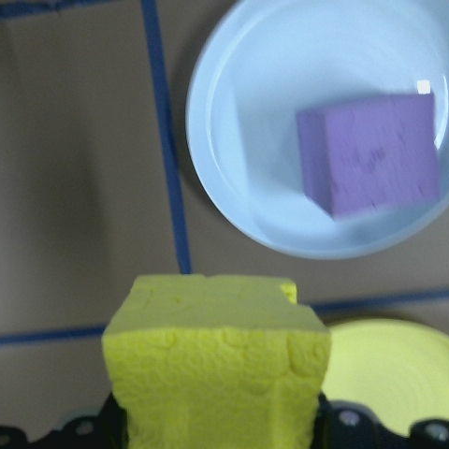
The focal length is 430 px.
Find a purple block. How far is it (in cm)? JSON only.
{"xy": [369, 152], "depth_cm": 23.2}
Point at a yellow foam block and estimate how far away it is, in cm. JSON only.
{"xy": [217, 360], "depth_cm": 10.9}
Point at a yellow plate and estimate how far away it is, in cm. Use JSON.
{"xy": [406, 369], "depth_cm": 33.3}
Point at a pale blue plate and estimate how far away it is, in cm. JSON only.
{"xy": [277, 58], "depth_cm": 28.1}
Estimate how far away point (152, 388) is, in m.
0.113
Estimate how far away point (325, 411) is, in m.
0.118
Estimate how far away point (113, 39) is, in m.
0.285
